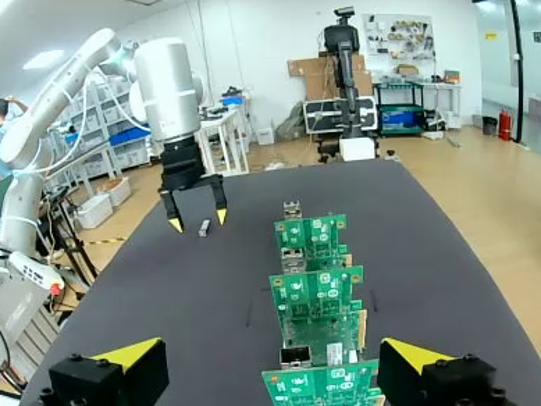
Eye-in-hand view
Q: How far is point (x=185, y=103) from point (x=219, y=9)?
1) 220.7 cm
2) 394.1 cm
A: 2)
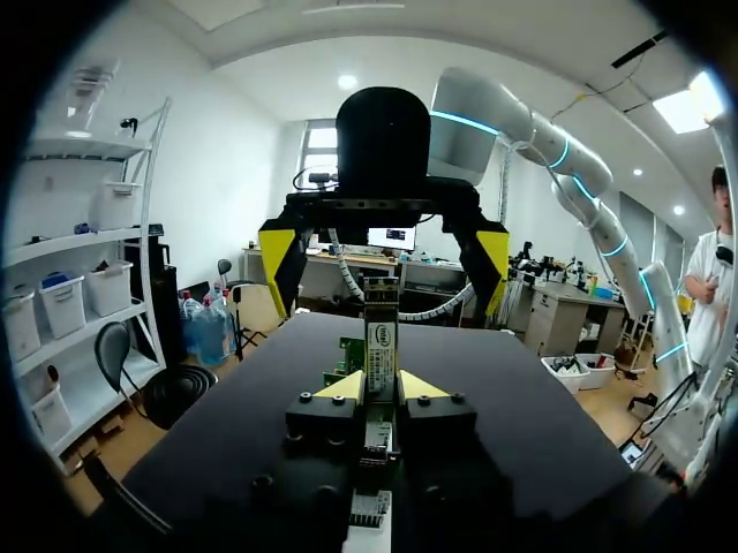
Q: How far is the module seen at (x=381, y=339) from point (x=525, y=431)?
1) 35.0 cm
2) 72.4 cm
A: 1)
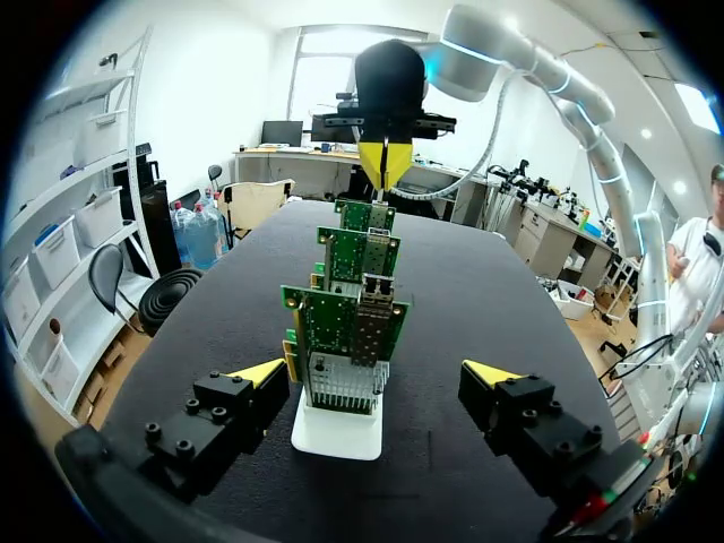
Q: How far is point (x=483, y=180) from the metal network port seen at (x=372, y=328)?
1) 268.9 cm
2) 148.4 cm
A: 1)
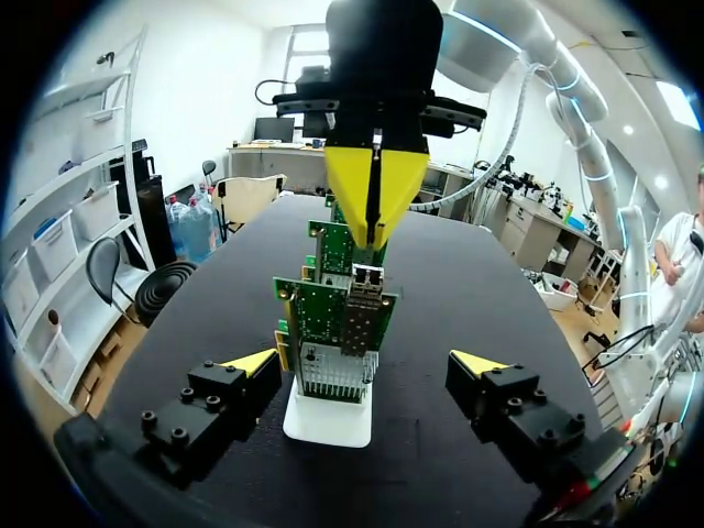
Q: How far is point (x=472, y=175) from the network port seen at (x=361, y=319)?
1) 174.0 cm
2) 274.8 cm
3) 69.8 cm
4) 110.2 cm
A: 2)
